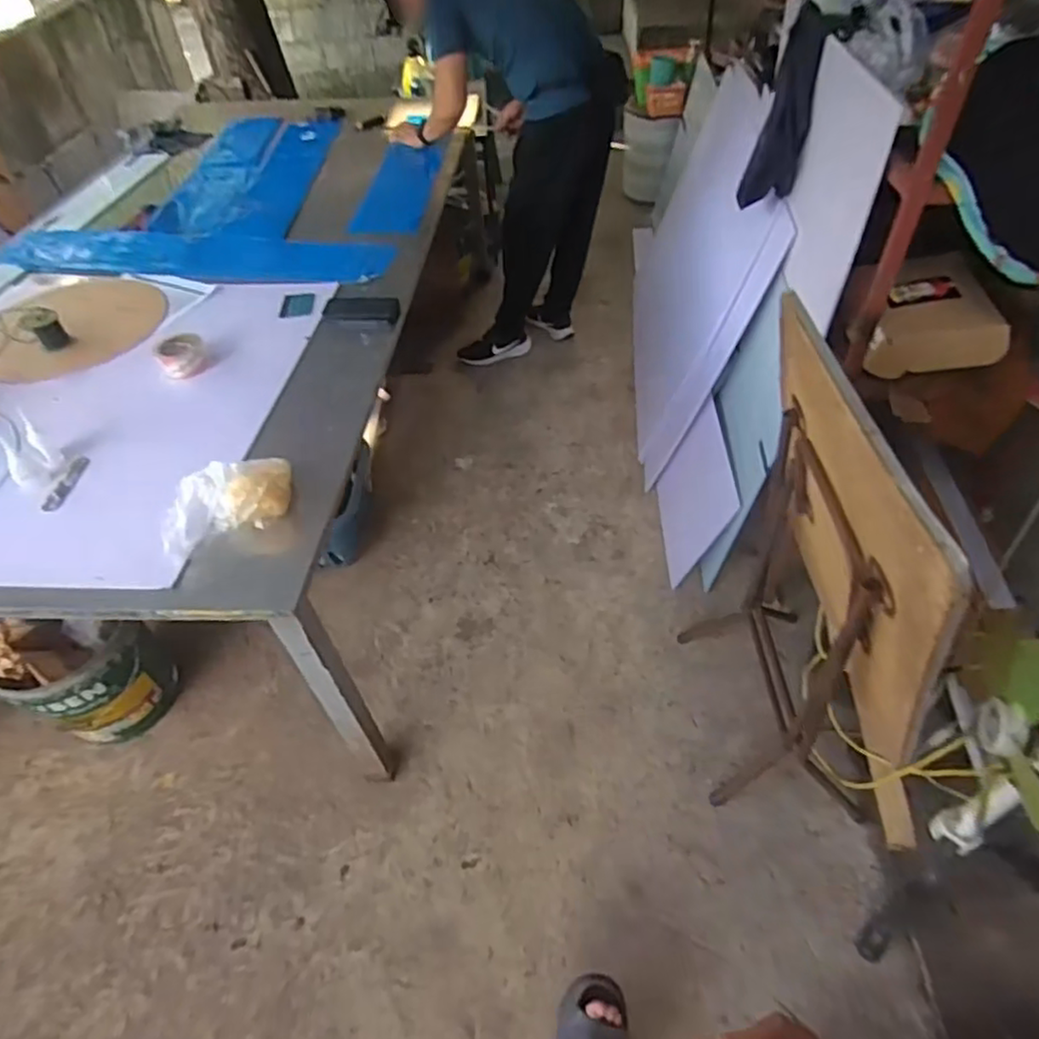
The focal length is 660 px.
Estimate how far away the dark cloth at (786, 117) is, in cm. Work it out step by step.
Edges: (812, 2), (743, 208)
True span ≈ 50.1 cm
Span in pixels = √((812 - 743)² + (208 - 2)²) = 217 px
Distance from the camera = focal length · true span / span in pixels = 660 · 50.1 / 217 = 152.4 cm
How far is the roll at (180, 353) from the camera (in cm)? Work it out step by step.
Edges: (154, 355), (206, 355)
True span ≈ 10.8 cm
Span in pixels = 206 - 154 = 52 px
Distance from the camera = focal length · true span / span in pixels = 660 · 10.8 / 52 = 137.1 cm
